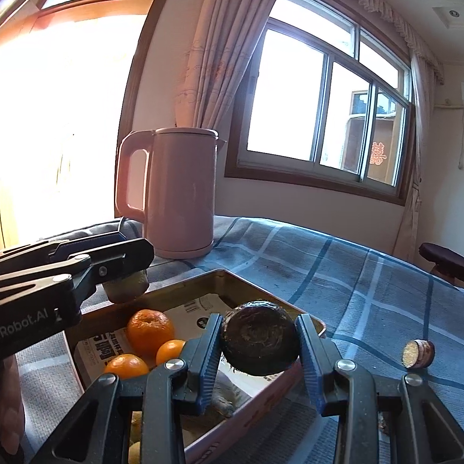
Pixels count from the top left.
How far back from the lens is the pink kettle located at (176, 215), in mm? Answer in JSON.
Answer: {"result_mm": 381}
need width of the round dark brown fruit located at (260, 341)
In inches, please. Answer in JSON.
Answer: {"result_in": 1.4}
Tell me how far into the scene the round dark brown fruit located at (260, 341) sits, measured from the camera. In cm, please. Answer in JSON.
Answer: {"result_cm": 10.1}
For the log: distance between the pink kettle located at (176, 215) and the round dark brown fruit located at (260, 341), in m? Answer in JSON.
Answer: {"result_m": 0.334}
